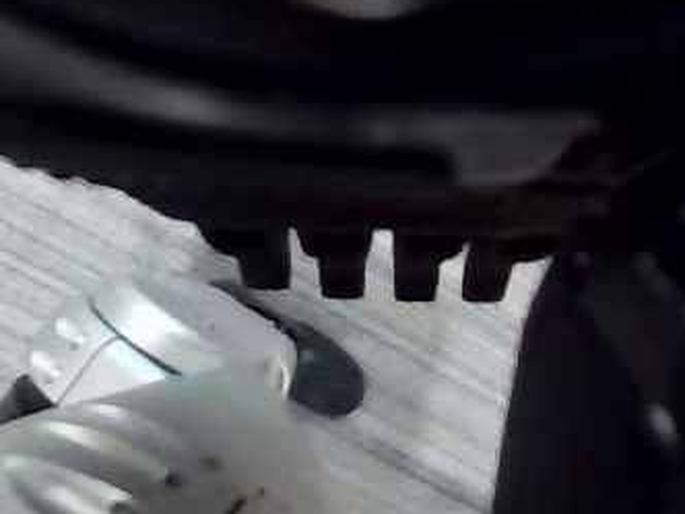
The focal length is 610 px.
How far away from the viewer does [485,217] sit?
7.1 centimetres

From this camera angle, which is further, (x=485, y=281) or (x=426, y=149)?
(x=485, y=281)

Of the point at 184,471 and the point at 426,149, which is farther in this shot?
the point at 184,471

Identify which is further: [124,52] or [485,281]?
[485,281]

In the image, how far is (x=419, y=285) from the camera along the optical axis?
140 mm

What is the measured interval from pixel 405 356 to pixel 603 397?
542mm

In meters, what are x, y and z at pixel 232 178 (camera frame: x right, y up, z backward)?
(-0.012, 0.008, -0.070)

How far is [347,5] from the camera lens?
0.049 m

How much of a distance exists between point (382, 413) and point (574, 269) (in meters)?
0.546

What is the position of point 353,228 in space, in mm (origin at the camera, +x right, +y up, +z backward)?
(2, 4, -89)

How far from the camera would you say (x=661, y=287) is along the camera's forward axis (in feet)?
0.172

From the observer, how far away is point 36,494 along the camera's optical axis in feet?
0.367

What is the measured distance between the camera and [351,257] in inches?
5.21

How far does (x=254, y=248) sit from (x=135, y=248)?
493mm

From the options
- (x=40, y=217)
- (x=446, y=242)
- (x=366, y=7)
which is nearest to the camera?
(x=366, y=7)

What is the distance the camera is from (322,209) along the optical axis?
0.080 m

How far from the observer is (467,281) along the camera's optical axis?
0.136 m

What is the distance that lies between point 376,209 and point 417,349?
0.531m

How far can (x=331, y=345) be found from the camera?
0.537 metres

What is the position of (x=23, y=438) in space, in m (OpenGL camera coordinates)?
(-0.069, -0.040, -0.137)

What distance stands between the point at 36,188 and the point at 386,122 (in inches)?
22.67

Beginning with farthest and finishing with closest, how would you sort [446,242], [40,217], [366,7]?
1. [40,217]
2. [446,242]
3. [366,7]
